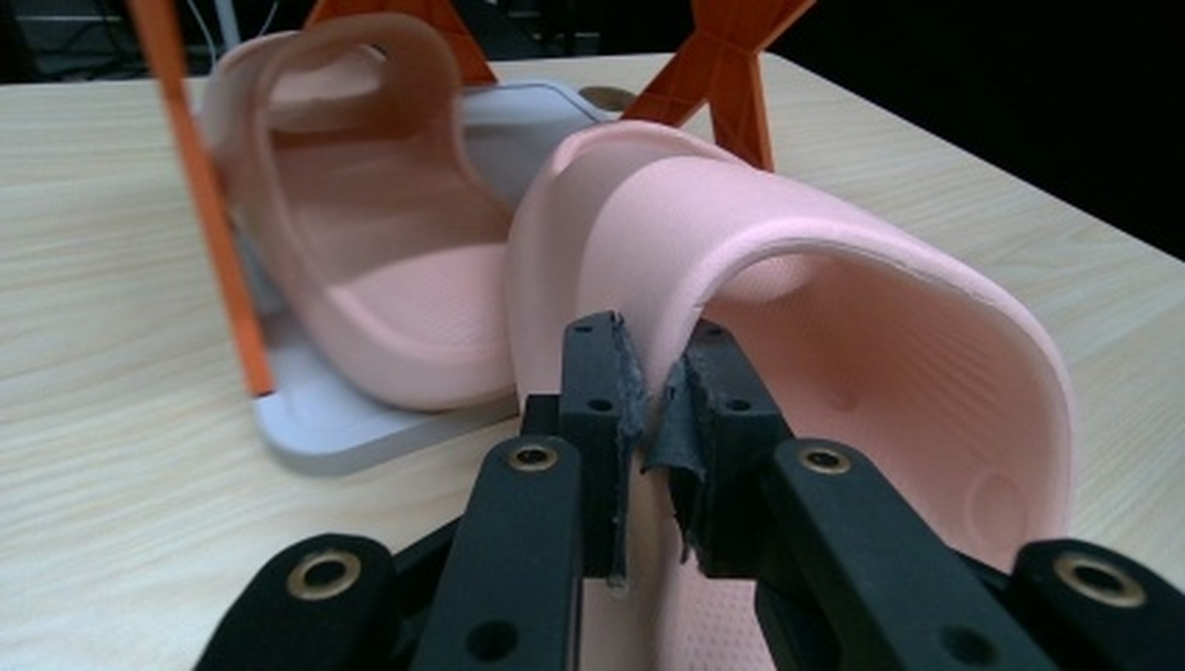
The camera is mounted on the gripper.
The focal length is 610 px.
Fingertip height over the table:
9.1 centimetres
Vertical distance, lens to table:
17.1 centimetres
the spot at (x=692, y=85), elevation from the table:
6.3 centimetres
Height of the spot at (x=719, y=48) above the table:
8.6 centimetres
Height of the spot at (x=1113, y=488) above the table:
0.0 centimetres
